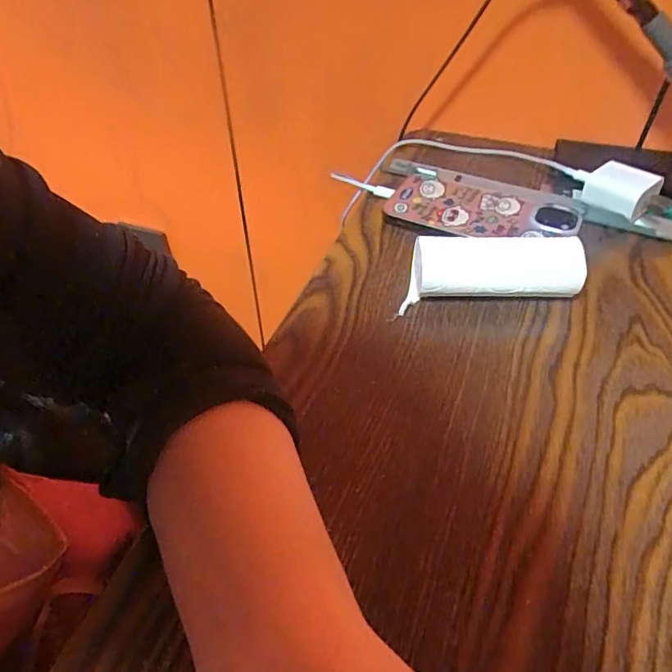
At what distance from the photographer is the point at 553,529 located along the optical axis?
0.240 metres

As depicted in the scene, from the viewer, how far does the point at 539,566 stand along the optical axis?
0.749 feet

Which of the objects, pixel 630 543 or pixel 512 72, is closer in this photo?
pixel 630 543

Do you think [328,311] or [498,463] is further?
[328,311]

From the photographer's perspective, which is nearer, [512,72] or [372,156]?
[512,72]

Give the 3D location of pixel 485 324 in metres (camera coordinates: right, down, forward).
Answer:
(0.097, -0.008, 0.334)

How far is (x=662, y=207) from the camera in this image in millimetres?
381

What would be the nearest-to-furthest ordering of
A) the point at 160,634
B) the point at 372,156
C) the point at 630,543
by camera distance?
the point at 160,634 → the point at 630,543 → the point at 372,156

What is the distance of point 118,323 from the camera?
0.868 feet

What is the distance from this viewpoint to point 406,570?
0.227 m

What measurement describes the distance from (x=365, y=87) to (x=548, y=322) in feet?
0.712

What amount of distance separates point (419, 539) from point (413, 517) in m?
0.011

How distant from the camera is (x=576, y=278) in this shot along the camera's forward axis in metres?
0.314

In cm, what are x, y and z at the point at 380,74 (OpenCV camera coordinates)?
(3.1, -18.1, 35.8)

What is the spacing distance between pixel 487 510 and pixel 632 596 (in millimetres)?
66

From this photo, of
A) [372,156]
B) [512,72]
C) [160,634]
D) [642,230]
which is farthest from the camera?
[372,156]

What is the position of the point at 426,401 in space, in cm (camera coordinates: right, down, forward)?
(5.1, 3.7, 28.9)

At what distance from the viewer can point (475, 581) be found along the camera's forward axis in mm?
224

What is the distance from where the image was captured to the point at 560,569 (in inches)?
8.96

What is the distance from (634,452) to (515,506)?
7.3 cm

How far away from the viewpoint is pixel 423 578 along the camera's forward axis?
0.736 ft

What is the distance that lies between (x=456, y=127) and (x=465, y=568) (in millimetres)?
417

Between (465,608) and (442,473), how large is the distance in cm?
6.4
